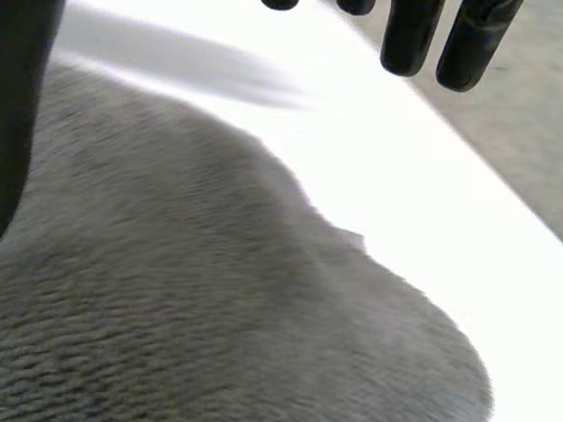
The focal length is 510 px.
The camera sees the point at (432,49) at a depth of 765 millimeters.
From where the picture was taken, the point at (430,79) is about 768 millimeters away.
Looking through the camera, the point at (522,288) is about 463 millimeters away.
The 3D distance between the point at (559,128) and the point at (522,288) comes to 286 millimeters.
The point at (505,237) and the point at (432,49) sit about 354 millimeters from each other.
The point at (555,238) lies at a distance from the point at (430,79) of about 290 millimeters.
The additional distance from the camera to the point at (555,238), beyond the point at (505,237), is 97 millimeters.
